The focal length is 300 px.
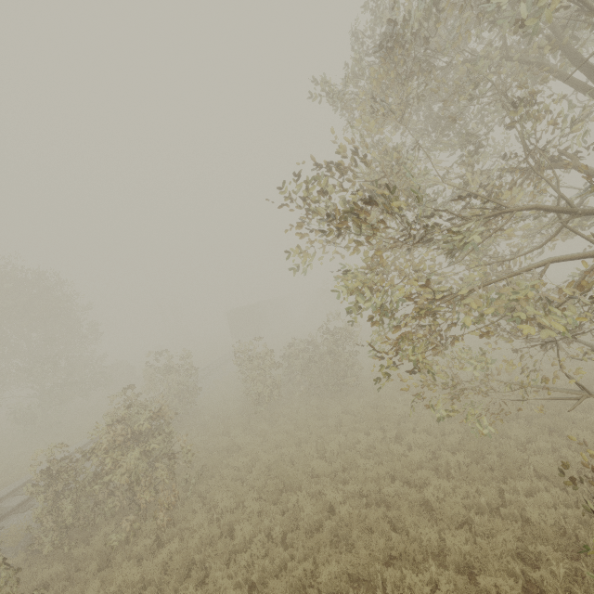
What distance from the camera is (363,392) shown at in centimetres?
1722

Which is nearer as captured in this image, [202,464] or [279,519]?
[279,519]

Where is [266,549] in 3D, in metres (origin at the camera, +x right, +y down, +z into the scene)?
(-0.79, 6.65, 7.81)

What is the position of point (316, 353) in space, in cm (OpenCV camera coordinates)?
(119, 350, 1850)

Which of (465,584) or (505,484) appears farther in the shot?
(505,484)

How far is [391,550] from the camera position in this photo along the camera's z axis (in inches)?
279

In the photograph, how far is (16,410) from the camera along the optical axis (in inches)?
749

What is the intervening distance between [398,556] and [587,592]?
336 cm

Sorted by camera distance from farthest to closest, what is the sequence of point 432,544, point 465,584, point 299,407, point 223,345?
point 223,345, point 299,407, point 432,544, point 465,584

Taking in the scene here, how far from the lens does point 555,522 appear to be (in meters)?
6.88

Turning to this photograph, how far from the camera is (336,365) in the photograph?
54.6 ft

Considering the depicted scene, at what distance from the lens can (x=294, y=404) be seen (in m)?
16.4

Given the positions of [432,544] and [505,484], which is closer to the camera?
[432,544]

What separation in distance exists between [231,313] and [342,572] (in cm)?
3408

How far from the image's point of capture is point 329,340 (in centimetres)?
1655

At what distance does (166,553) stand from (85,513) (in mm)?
3792

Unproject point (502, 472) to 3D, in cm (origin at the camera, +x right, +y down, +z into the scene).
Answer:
(582, 498, 841)

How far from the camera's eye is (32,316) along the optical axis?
20.2m

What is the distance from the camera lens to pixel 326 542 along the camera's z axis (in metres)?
7.24

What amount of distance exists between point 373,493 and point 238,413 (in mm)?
10389

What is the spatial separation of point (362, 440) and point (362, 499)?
8.24 feet

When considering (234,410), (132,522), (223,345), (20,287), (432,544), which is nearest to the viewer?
(432,544)
